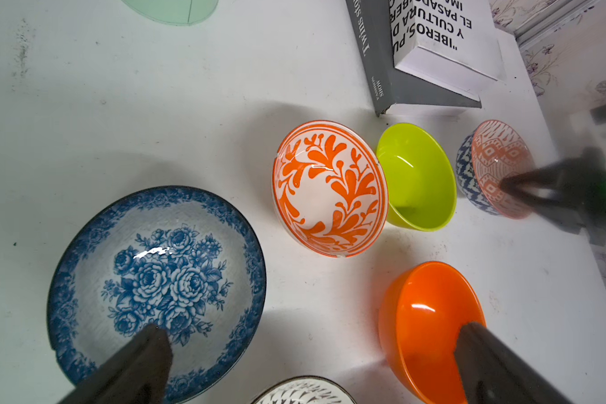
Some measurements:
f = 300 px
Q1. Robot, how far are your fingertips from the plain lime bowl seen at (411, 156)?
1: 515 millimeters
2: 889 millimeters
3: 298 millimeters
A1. 3

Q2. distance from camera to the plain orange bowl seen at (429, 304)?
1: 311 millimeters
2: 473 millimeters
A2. 1

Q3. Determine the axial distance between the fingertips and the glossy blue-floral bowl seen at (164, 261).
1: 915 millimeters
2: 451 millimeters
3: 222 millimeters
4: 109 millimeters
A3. 4

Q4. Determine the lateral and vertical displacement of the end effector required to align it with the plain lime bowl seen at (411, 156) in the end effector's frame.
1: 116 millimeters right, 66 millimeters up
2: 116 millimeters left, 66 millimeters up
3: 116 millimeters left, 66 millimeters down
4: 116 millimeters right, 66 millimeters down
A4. 4

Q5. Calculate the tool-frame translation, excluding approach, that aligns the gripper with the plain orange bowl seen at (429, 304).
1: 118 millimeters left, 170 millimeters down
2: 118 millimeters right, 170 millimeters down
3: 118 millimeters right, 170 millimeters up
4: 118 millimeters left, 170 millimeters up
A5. 2

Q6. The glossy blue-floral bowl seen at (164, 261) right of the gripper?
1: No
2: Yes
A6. 1

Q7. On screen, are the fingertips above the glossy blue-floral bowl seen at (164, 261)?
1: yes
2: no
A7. 2

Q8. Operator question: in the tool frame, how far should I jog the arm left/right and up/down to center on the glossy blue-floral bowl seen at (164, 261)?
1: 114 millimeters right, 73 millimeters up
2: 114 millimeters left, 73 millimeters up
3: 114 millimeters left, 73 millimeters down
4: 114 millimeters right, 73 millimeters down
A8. 3

